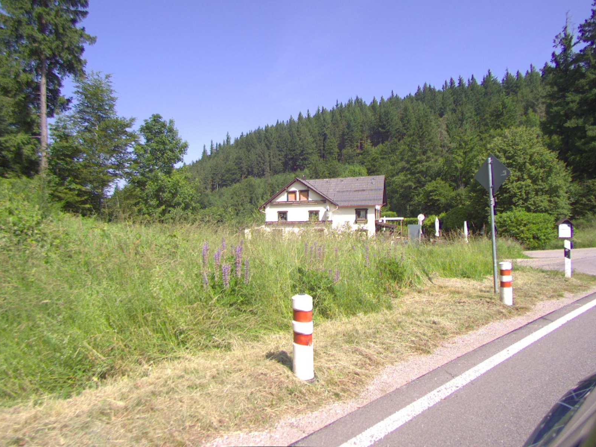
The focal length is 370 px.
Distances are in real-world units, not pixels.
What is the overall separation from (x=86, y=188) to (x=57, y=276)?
22257 millimetres

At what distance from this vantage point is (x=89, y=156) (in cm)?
2380

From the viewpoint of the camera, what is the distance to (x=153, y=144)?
32716mm

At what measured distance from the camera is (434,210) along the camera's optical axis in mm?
64849

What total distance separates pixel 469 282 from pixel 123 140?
24929 millimetres

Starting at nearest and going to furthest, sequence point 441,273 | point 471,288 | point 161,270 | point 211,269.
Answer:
point 161,270 → point 211,269 → point 471,288 → point 441,273

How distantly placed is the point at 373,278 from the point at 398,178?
74062 mm

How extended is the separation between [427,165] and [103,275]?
75.7 metres

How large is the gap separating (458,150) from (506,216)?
111ft

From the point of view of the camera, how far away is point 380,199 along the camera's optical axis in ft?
153

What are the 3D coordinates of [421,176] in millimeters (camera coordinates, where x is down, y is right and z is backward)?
(-9231, 24793, -76313)

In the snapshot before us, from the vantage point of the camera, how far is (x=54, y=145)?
22.4 m

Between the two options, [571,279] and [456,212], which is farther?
[456,212]

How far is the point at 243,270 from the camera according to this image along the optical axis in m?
5.99

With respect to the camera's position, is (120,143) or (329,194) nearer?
(120,143)

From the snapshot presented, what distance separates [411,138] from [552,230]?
1733 inches

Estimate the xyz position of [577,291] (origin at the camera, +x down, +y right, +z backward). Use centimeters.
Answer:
(139, 596, -839)

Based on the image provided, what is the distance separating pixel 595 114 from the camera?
49602mm

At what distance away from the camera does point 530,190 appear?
132 feet

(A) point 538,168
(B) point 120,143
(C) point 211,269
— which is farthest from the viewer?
(A) point 538,168

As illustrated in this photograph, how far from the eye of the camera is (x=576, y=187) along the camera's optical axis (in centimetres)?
4719

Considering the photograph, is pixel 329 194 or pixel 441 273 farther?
pixel 329 194

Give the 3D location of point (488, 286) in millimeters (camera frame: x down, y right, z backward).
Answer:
(1285, 4015, -8162)
